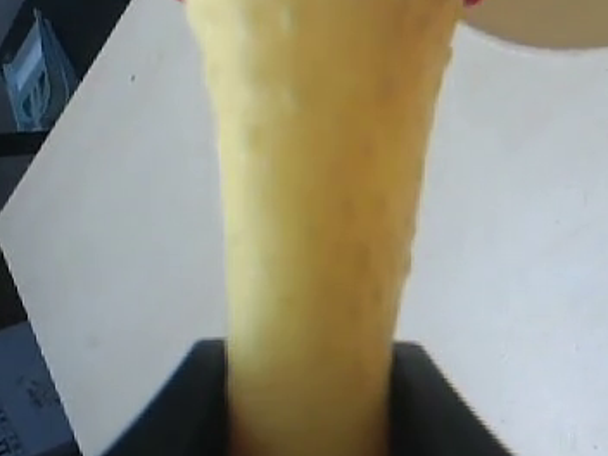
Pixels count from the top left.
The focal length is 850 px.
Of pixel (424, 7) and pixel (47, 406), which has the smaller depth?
pixel (424, 7)
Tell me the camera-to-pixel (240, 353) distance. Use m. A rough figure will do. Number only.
0.10
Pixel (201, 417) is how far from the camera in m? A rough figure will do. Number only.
0.09
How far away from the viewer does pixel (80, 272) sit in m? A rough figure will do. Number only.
0.61
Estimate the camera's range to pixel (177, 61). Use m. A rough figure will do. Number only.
0.49
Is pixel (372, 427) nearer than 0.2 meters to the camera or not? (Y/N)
Y
